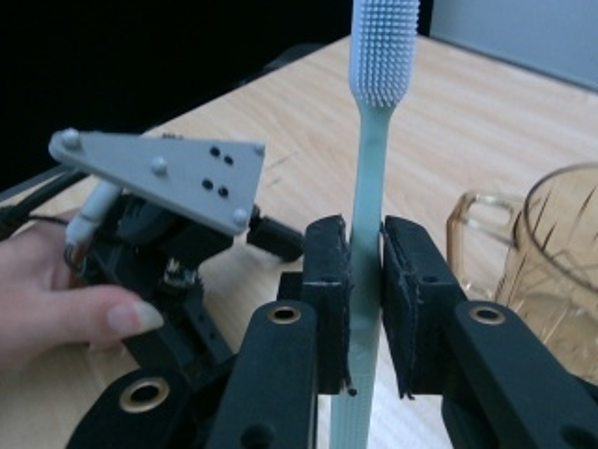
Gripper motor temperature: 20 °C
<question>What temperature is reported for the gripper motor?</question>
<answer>The gripper motor temperature is reported as 20 °C.</answer>
<question>Give me the depth of the toothbrush near (372, 188). No need to be exact. Write numbers in words.</question>
<answer>Ten centimetres</answer>
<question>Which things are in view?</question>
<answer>Toothbrush, amber mug, table, robotic grippers, human hand</answer>
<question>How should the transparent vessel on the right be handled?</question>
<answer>Gently, by its handle</answer>
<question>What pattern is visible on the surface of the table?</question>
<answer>Light wood grain</answer>
